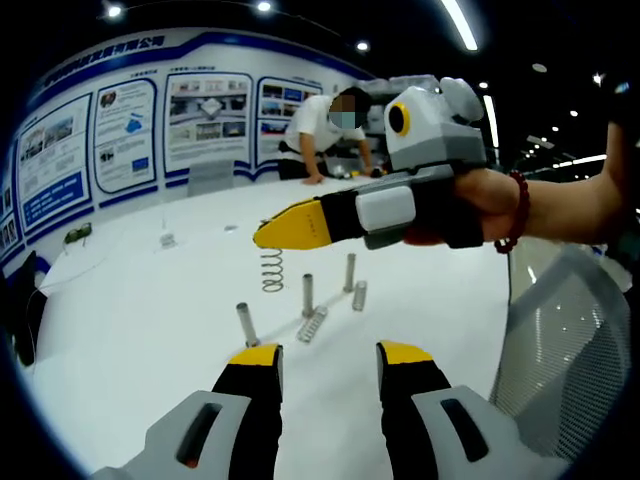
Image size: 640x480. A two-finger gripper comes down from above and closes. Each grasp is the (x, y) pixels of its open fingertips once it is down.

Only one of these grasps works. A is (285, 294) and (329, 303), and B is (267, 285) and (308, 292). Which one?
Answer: A

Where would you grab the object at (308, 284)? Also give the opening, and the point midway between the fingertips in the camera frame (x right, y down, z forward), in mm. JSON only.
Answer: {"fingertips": [[301, 307], [320, 292]], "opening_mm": 35, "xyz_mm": [-16, 64, 243]}

